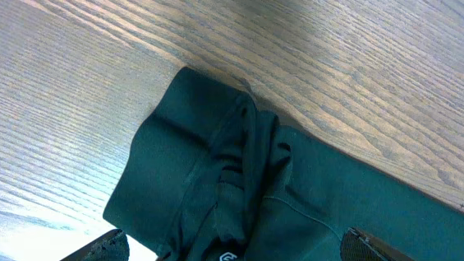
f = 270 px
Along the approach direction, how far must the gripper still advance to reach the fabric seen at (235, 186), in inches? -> Approximately 5.7 inches.
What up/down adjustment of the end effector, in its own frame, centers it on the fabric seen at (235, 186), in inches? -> Down: 2.9 inches.
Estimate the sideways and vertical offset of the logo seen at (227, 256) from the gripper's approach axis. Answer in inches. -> Left: 0.3 inches / down: 5.4 inches.
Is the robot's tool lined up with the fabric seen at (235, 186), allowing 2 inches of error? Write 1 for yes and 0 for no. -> 0
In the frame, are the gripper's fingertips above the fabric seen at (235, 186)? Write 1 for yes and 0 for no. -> 0.
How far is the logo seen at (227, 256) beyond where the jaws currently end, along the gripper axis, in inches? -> Approximately 4.6 inches.
